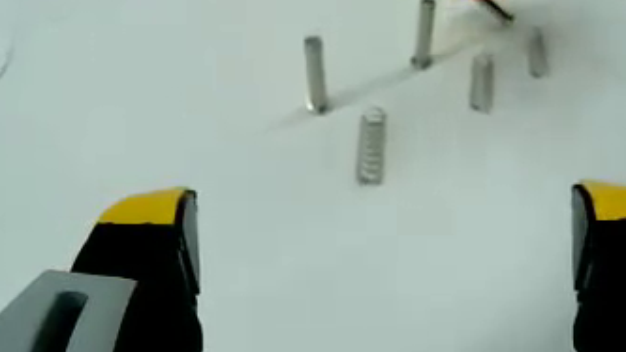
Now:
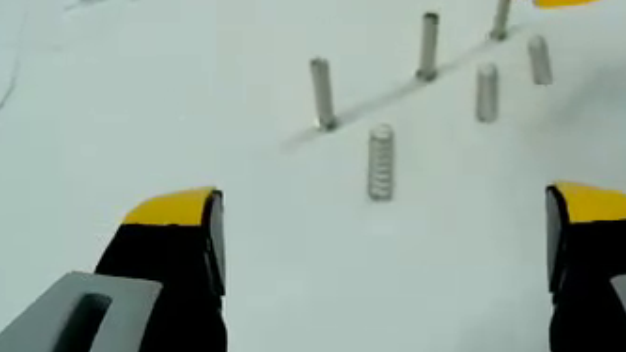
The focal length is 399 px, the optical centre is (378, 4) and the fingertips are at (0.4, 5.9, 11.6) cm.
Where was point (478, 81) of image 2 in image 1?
[473, 70]
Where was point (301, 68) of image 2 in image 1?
[295, 48]
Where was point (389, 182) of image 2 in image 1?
[379, 166]
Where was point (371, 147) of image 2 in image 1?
[362, 130]
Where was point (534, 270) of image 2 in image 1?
[539, 262]
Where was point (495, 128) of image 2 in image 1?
[489, 117]
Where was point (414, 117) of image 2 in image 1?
[408, 102]
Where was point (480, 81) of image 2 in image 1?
[475, 70]
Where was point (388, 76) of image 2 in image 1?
[383, 60]
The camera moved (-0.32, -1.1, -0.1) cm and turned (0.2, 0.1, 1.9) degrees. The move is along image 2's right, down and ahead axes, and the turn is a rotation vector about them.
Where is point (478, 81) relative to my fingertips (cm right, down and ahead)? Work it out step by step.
Match in image 1: (473, 70)
Lens distortion: too large to triangulate
Estimated depth ≈ 30.1 cm
Right of the camera ≈ 7.8 cm
Down from the camera ≈ 6.0 cm
From the fingertips = (right, down, depth) − fingertips = (7.8, 6.0, 30.1) − (0.4, 5.9, 11.6) = (7.4, 0.1, 18.5) cm
Would closing now pinch that exact spot? no
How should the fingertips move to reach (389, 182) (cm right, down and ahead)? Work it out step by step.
Match in image 1: (379, 166)
Lens distortion: too large to triangulate
Estimated depth ≈ 22.9 cm
Right of the camera ≈ 0.7 cm
Down from the camera ≈ 11.0 cm
From the fingertips = (right, down, depth) − fingertips = (0.7, 11.0, 22.9) − (0.4, 5.9, 11.6) = (0.3, 5.1, 11.3) cm
Would closing now pinch that exact spot? no
